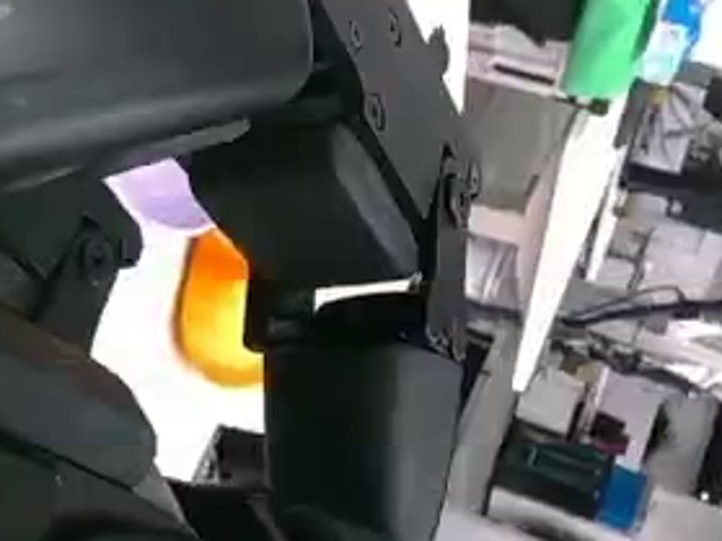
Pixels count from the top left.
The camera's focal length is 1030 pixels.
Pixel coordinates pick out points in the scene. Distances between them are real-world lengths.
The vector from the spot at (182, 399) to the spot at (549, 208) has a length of 33.3 in.
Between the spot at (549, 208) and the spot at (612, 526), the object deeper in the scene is the spot at (612, 526).
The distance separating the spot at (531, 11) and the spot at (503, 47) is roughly 2.1 in.
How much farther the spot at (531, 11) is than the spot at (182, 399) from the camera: 20.4 in.
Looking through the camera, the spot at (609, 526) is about 176.5 in away.
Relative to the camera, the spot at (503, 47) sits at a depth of 41.0 in.
